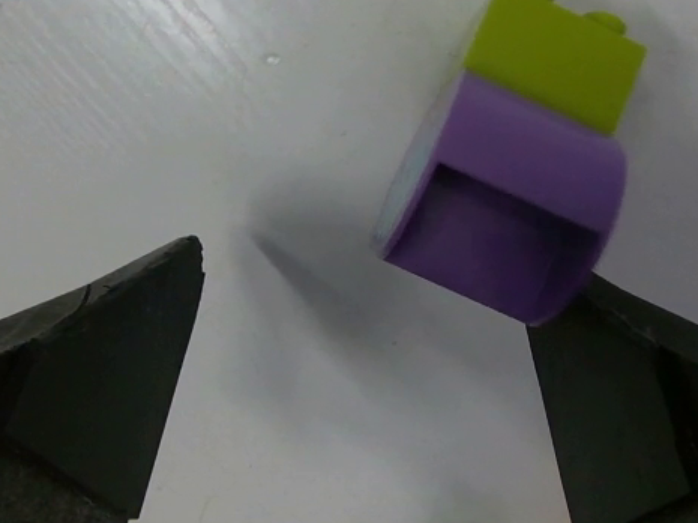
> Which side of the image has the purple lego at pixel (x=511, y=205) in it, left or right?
Right
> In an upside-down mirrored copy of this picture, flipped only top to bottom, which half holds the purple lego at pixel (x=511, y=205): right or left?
Right
